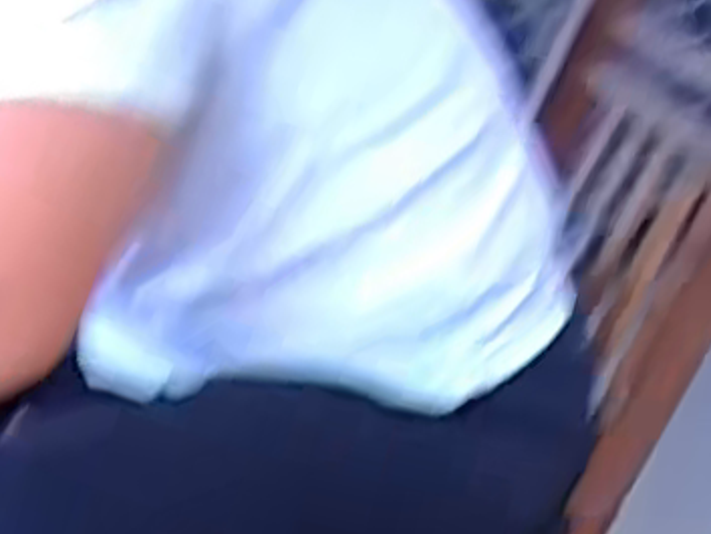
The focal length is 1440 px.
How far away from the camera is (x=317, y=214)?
0.942 m

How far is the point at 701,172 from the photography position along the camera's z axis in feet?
3.315

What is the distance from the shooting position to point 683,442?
1.612 metres

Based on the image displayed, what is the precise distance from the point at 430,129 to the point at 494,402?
18.4 centimetres

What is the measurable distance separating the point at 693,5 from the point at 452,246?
87.2 cm

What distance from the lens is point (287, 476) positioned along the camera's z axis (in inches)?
38.27

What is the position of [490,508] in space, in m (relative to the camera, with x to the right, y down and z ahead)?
(0.097, 0.175, 1.027)

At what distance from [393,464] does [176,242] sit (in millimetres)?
210

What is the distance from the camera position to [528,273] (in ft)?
3.109

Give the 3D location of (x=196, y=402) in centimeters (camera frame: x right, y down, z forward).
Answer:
(-9.9, 8.5, 90.5)

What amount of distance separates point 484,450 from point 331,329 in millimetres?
168

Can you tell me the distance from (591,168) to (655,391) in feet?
0.569

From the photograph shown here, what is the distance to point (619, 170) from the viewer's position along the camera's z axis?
3.467 ft

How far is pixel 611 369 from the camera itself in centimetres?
98.4

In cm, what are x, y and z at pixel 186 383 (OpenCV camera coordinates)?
(-10.5, 7.3, 90.0)

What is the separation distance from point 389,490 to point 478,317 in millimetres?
150

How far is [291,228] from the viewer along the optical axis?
94.1cm

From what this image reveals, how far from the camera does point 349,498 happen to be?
0.998 m

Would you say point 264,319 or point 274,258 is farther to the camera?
point 274,258

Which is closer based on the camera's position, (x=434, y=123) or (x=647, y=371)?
(x=434, y=123)
